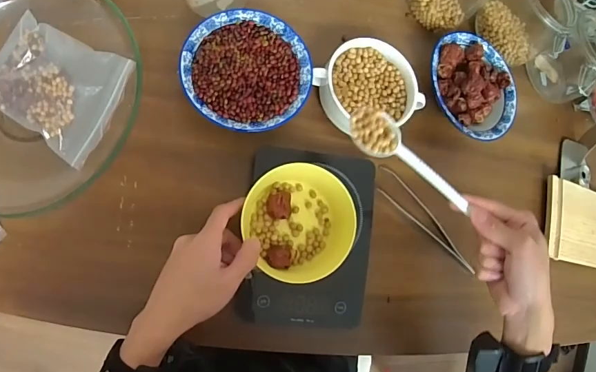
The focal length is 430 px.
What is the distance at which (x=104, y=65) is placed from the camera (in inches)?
16.73

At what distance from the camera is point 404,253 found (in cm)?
51.6

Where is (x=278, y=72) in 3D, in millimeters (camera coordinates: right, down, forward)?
(-18, -127, 465)

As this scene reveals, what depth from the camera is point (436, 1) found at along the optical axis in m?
0.545

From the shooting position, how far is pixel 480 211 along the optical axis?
0.372m

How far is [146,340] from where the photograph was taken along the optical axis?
33.4 centimetres

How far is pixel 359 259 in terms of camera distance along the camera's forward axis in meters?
0.480

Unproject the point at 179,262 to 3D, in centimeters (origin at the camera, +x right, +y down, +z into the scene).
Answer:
(-10.5, 6.9, 36.8)

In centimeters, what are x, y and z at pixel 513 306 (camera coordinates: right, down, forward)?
(21.3, 10.8, 35.9)

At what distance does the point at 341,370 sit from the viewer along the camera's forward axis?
55.8 cm

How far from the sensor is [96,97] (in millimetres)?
419

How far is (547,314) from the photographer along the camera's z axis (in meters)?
0.344
